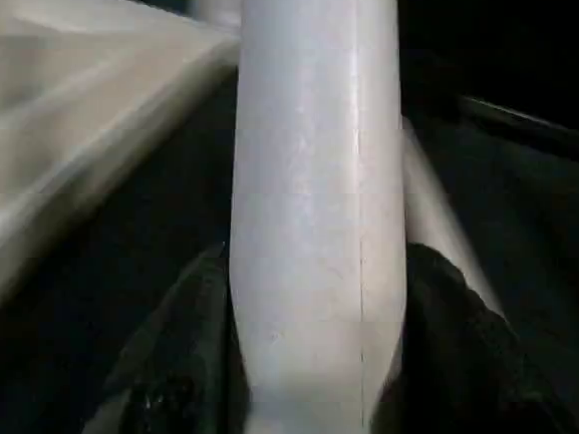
(1) Give the depth of the surface at column 334, row 347 relative to the camera. Answer in centimeters.
Solution: Around 7.3 centimeters.
(2) The leg at column 320, row 215 — depth? Answer in centimeters.
Solution: Around 7.7 centimeters.
(3) The surface at column 248, row 416 is how far from the camera? Answer in centimeters.
Solution: Around 7.6 centimeters.
(4) Compared with the surface at column 50, row 330, is the surface at column 387, row 382 closer to the camera?
Solution: Yes.
(5) What's the depth to the surface at column 213, row 272? Answer in centimeters.
Solution: Around 8.6 centimeters.
(6) The surface at column 455, row 374: less than 10 centimeters from camera?
Solution: Yes.
